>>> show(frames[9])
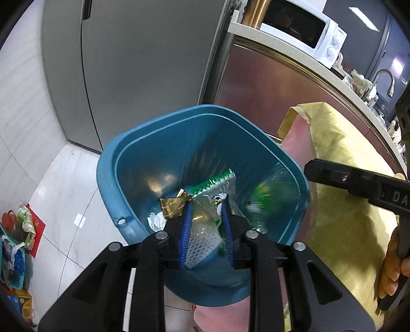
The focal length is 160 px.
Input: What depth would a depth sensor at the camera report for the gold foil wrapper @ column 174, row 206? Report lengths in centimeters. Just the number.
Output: 29.3
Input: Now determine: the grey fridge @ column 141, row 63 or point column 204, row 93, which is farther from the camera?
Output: point column 204, row 93
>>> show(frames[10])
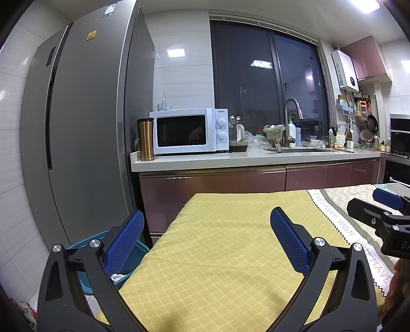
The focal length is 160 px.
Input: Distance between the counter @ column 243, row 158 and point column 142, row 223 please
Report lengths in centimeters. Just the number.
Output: 64.2
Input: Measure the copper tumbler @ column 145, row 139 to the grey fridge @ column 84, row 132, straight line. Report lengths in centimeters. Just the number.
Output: 29.8
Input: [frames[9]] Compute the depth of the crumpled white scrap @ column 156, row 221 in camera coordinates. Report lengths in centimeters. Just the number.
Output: 27.0
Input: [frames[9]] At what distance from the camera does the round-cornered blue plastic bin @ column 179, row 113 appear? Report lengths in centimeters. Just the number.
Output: 18.5
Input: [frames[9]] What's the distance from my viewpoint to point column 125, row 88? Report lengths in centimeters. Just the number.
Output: 46.7
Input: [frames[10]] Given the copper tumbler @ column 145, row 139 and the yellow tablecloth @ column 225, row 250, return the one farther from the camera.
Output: copper tumbler
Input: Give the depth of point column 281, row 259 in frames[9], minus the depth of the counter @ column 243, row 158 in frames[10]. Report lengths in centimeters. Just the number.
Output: -64.0
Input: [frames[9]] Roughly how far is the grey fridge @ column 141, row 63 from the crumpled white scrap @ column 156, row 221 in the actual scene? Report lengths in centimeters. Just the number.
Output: 45.6
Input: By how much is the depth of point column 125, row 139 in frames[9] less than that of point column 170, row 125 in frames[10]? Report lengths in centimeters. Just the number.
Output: 71.3
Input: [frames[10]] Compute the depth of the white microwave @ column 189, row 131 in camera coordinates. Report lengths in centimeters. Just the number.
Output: 86.4
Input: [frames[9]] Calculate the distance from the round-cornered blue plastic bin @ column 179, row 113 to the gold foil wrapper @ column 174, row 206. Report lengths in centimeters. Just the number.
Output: 18.1
